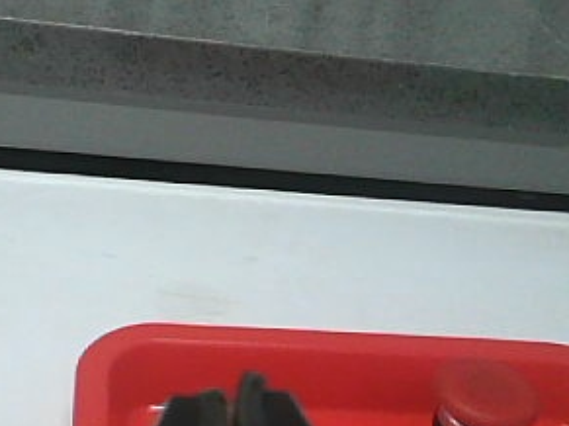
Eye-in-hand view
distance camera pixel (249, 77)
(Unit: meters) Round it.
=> 0.58 meters
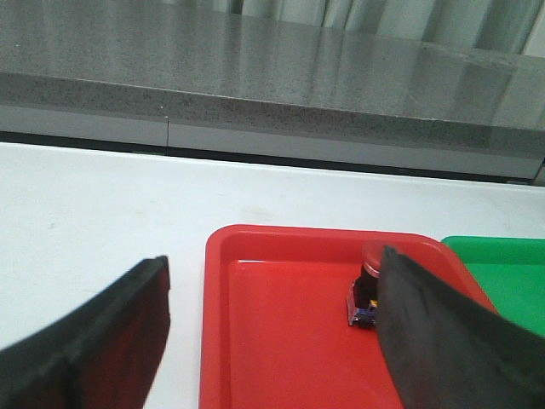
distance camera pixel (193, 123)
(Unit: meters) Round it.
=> 0.59 meters
